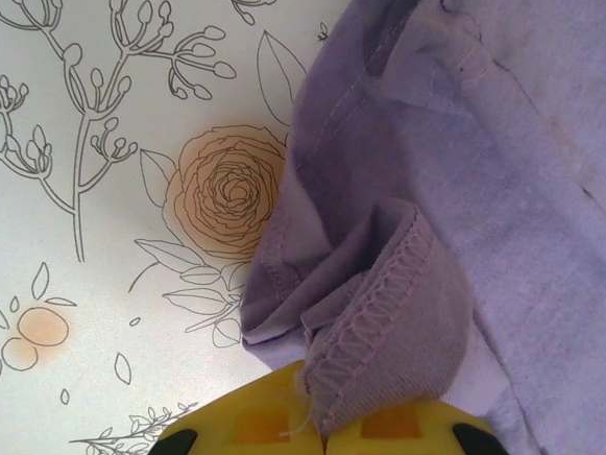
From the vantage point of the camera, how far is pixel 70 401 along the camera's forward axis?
0.388ft

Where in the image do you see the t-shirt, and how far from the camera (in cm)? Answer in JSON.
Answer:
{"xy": [480, 212], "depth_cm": 12.9}

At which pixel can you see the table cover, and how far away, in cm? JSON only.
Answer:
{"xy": [85, 327], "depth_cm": 11.6}

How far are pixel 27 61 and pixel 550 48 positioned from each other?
5.85 inches

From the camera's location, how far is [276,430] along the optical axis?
7.2cm

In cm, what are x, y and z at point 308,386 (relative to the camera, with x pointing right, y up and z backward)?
(0.1, -2.8, -7.1)

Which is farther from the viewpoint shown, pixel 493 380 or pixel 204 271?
pixel 493 380

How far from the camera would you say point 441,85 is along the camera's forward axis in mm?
120

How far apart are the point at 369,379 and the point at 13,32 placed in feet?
0.38

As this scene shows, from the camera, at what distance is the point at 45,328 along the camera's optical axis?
0.11 metres

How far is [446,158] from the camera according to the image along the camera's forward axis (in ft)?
0.41

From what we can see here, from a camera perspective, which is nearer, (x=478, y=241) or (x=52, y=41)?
(x=52, y=41)

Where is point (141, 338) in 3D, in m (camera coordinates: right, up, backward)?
(-0.047, -0.032, -0.119)

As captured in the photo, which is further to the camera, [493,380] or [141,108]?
[493,380]

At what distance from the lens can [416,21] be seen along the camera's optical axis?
115 mm

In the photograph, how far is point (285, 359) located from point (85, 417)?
0.06m

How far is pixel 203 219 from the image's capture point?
117 mm

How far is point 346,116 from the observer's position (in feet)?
0.39
